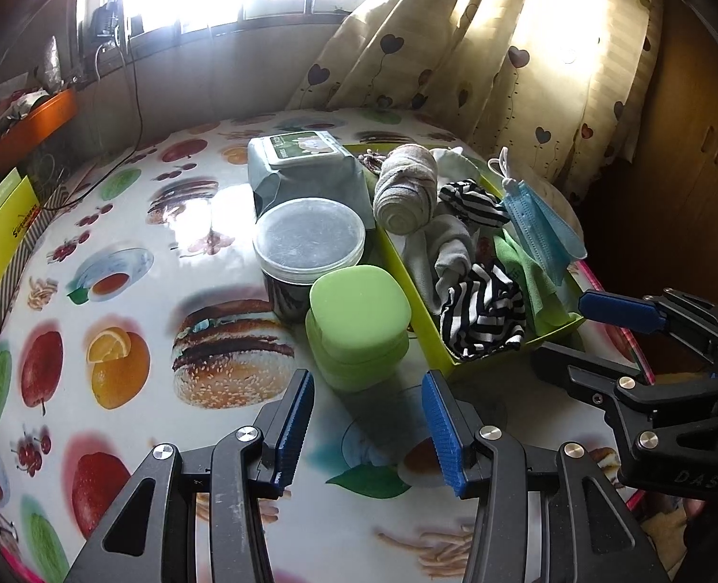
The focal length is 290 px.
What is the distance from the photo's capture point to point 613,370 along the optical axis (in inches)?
3.10

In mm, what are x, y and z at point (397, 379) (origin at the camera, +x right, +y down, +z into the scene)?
(25, 57, 182)

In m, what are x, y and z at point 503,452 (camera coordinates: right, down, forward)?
(0.040, 0.044, 0.065)

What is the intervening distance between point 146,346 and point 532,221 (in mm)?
311

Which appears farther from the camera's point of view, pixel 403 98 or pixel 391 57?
pixel 403 98

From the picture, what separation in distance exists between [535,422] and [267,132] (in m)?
0.526

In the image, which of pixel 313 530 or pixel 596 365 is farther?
pixel 313 530

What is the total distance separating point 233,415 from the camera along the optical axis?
157mm

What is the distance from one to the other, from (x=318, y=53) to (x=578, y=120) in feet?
2.366

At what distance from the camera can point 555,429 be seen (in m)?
0.159

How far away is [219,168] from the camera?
1.117 ft

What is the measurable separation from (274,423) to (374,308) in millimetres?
77

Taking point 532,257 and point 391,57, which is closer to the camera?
point 532,257

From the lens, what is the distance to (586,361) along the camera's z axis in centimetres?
8.9

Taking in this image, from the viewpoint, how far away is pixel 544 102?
1.788 ft

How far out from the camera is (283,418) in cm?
8.4

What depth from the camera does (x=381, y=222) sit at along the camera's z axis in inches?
8.21

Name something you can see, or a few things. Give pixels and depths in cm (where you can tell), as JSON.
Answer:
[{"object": "blue face mask", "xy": [538, 226], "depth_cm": 19.2}, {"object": "green lidded jar", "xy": [358, 317], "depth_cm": 13.9}, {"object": "lime-green tray", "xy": [552, 329], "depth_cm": 18.4}, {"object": "clear round tub", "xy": [309, 242]}, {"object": "rolled beige sock", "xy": [404, 193], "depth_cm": 19.0}]
